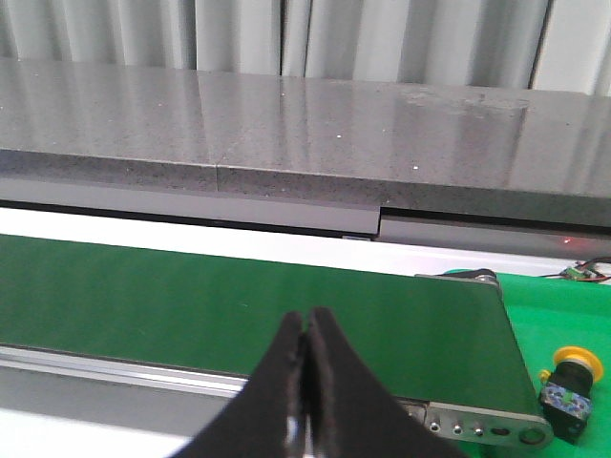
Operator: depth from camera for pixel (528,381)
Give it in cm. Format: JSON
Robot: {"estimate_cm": 33.8}
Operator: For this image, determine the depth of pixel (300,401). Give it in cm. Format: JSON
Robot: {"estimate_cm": 7.9}
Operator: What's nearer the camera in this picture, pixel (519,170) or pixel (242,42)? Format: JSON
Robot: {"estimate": "pixel (519,170)"}
